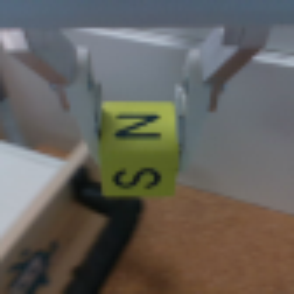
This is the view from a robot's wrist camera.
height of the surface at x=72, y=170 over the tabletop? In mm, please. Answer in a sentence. The surface at x=72, y=170 is 182 mm above the tabletop.
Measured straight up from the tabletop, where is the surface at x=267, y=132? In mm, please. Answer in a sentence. Measured up from the tabletop, the surface at x=267, y=132 is at 145 mm.
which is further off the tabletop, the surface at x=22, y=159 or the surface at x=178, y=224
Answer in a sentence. Of the surface at x=22, y=159 and the surface at x=178, y=224, the surface at x=22, y=159 is higher.
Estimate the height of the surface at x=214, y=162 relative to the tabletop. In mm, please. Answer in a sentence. Measured up from the tabletop, the surface at x=214, y=162 is at 68 mm.
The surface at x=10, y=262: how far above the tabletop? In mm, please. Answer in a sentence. The surface at x=10, y=262 is 165 mm above the tabletop.
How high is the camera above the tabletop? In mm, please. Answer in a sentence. The camera is 466 mm above the tabletop.
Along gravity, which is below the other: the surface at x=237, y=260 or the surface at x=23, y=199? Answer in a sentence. Of the surface at x=237, y=260 and the surface at x=23, y=199, the surface at x=237, y=260 is lower.
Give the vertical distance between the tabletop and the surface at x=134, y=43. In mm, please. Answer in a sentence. Measured up from the tabletop, the surface at x=134, y=43 is at 233 mm.
